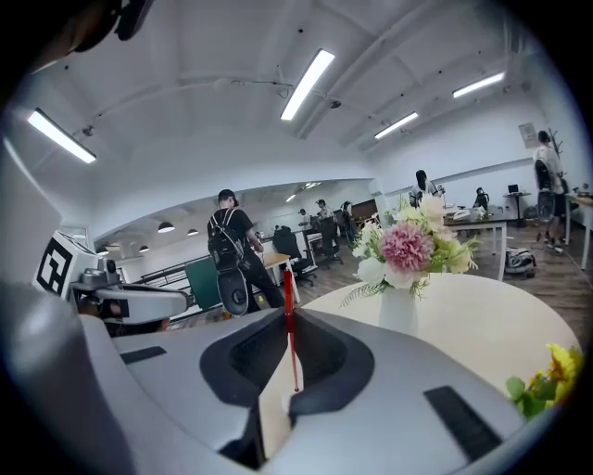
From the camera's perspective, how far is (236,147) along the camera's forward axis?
2.429m

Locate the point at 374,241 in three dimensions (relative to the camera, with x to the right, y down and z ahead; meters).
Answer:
(0.119, 0.005, 0.192)

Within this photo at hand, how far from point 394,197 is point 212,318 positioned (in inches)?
216.60

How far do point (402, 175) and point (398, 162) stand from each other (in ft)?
1.325

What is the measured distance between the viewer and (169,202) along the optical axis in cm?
190.5

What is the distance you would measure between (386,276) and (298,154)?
3524 millimetres

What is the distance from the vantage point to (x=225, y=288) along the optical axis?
1.252m

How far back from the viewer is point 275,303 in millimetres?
1475

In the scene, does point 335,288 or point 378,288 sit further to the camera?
point 335,288

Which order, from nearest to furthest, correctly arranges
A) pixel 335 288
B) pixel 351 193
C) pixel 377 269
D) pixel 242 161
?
1. pixel 377 269
2. pixel 335 288
3. pixel 242 161
4. pixel 351 193

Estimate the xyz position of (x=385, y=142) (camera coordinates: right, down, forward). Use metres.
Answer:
(2.803, -2.963, 3.348)

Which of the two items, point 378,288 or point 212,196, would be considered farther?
point 212,196

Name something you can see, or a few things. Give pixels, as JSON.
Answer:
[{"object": "stick", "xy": [290, 328]}]

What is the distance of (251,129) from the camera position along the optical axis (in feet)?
8.344

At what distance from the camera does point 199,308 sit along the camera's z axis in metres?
2.026

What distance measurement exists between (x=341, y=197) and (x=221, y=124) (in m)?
4.376

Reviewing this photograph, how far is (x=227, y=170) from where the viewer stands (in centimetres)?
236.2

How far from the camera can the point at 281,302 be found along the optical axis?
1485mm
